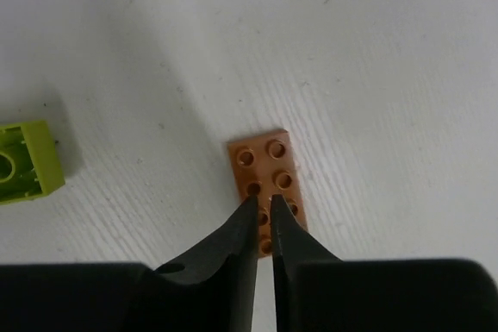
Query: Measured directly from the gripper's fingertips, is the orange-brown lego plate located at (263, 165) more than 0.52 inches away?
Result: yes
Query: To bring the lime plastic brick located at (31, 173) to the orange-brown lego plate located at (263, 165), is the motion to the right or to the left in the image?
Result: right
